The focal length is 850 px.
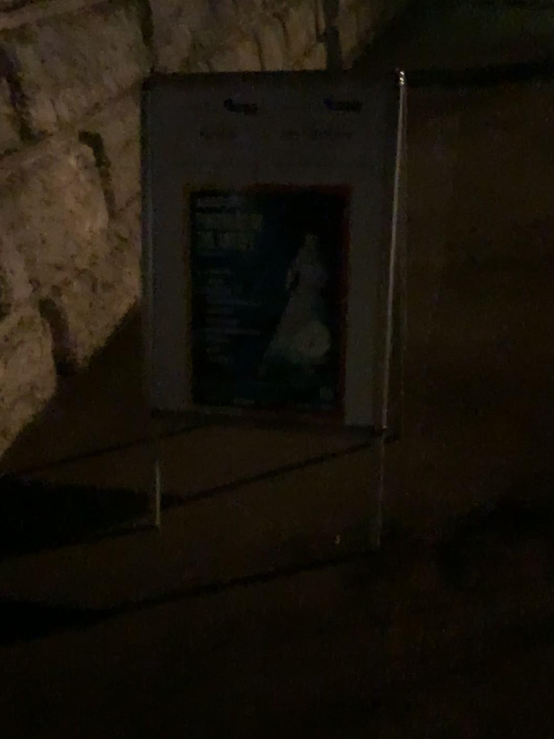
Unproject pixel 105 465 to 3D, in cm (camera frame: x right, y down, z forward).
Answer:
(-53, 30, 263)

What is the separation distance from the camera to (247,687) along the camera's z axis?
72.3 inches

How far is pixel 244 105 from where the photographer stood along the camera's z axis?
6.70 feet

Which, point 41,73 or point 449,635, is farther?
point 41,73

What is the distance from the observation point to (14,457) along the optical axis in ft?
8.86

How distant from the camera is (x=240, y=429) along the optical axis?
2.64 metres

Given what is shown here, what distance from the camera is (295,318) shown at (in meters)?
2.13

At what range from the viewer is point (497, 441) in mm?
2680

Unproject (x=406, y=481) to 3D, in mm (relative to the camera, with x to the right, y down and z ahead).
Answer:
(376, 324, 2503)

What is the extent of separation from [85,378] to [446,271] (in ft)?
5.99

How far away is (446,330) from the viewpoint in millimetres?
3446

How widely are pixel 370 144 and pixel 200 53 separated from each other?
10.2ft

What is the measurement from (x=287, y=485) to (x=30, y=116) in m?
1.57

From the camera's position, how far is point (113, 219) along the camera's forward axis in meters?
3.64

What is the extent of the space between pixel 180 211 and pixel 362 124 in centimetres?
50

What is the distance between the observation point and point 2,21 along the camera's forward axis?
2.72 meters

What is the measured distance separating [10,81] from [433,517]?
1.95 metres

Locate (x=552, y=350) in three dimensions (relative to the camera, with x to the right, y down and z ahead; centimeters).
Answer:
(104, -7, 323)

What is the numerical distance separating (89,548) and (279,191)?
107 cm
